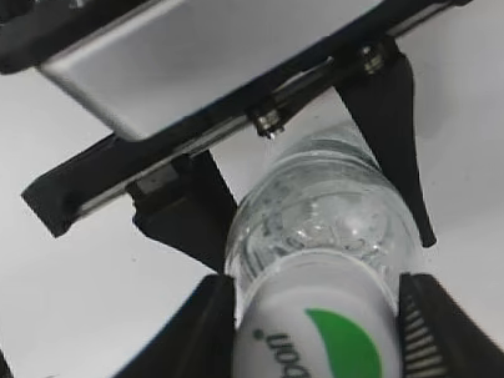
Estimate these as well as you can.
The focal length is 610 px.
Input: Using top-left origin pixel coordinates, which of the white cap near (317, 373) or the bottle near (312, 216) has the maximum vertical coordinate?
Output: The white cap
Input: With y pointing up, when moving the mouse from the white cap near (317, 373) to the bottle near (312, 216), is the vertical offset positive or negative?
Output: Positive
